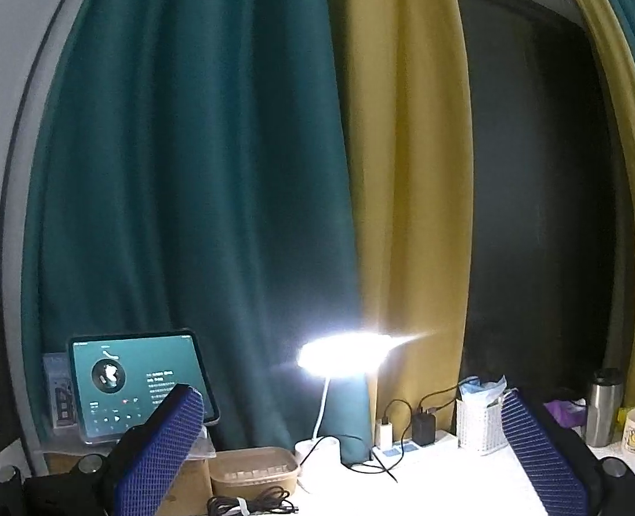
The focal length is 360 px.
How far from the camera would you say pixel 157,346 is?
56.2 centimetres.

How far from the camera would you say pixel 539,141 is?
82.1 centimetres.

How far from the camera would you say pixel 502,158 is?
79.7 centimetres.

How far from the camera would you say pixel 401,26 is?
57.7 centimetres.

How far from the camera would you say pixel 213,403 is?
56.0 centimetres.

How far from the camera would you say pixel 360,224 is?
57.0 centimetres.

